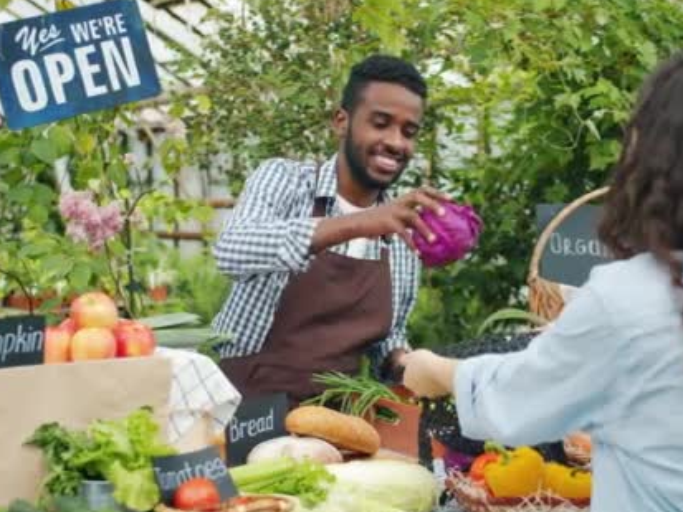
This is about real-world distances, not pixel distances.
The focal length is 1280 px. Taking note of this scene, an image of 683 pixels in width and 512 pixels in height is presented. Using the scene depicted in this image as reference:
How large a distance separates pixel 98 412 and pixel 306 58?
12.3ft

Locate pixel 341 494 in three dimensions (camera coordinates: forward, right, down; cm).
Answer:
(283, 0, 53)

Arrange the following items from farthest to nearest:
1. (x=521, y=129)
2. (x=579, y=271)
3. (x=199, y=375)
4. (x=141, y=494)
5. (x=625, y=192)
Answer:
(x=521, y=129), (x=579, y=271), (x=199, y=375), (x=141, y=494), (x=625, y=192)

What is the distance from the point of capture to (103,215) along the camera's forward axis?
410cm

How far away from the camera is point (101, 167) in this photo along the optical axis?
4600mm

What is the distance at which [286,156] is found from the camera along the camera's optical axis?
6184mm

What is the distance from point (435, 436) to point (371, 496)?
30 centimetres

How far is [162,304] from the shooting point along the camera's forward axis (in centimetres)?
589

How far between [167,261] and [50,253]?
6.13 metres

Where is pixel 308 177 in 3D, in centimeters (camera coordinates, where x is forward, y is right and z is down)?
(367, -9, -22)

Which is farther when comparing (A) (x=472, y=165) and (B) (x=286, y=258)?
(A) (x=472, y=165)

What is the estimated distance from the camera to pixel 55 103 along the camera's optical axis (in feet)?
12.0

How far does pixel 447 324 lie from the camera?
6.30 meters

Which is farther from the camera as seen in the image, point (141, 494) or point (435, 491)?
point (435, 491)

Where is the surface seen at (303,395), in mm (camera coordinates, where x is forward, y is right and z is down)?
(3473, -103, 377)

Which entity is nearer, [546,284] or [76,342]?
[76,342]

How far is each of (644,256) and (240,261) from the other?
150cm

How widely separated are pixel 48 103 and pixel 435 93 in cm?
283

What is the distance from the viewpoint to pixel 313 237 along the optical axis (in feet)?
10.6

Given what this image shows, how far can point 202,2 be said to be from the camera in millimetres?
11211

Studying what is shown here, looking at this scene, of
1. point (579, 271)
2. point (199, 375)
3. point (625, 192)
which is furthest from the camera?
point (579, 271)

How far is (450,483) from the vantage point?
293cm

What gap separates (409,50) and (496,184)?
805mm
